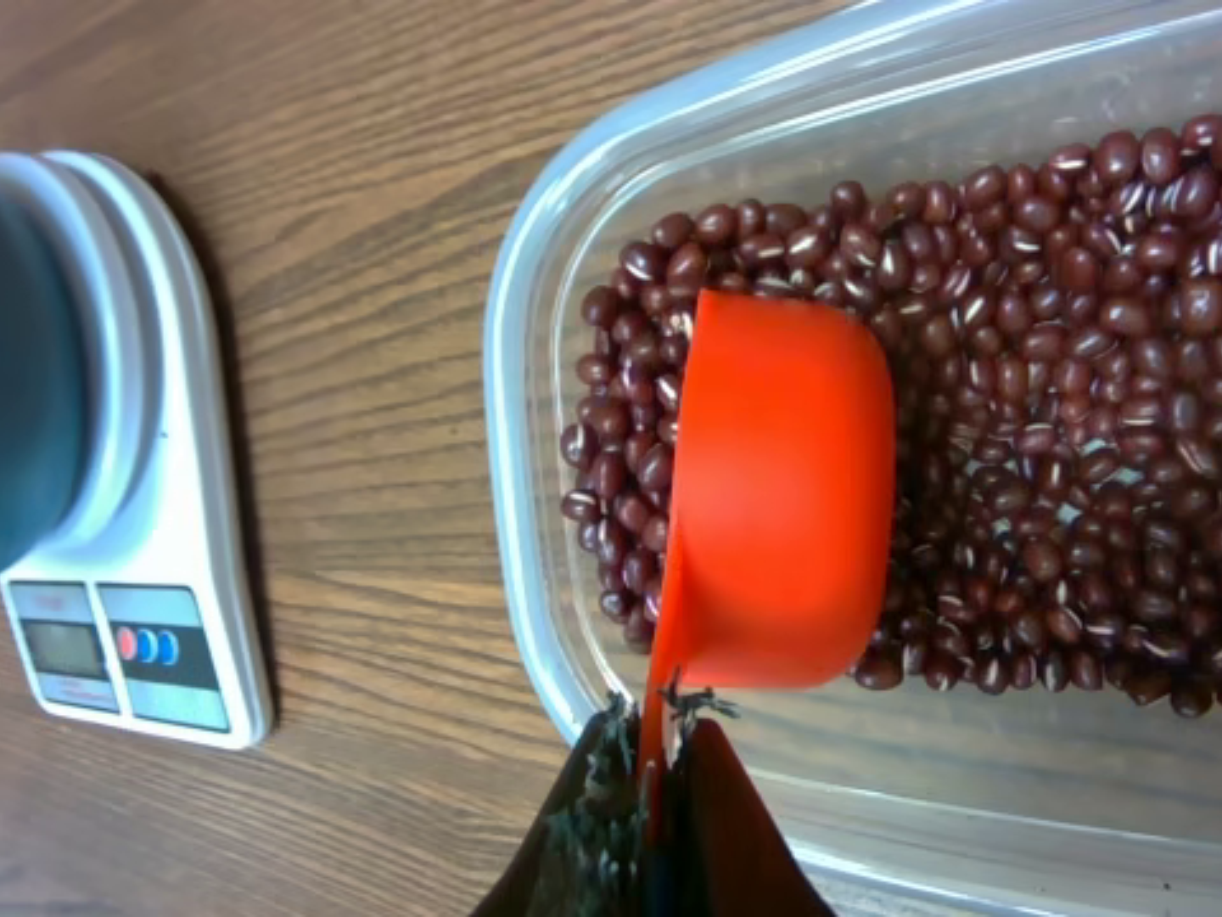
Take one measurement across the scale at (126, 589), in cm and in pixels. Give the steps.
True span: about 21.5 cm
Edge pixels: (61, 151), (149, 731)
Span in the image = sqrt((149 - 61)^2 + (731 - 151)^2) = 587 px
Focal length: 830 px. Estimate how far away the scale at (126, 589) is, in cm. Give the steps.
Distance = focal length * true span / span in the image = 830 * 21.5 / 587 = 30.4 cm
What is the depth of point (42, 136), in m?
0.35
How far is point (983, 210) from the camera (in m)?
0.14
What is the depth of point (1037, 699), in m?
0.17
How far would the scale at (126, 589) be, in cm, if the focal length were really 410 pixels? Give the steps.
Distance = focal length * true span / span in the image = 410 * 21.5 / 587 = 15.0 cm
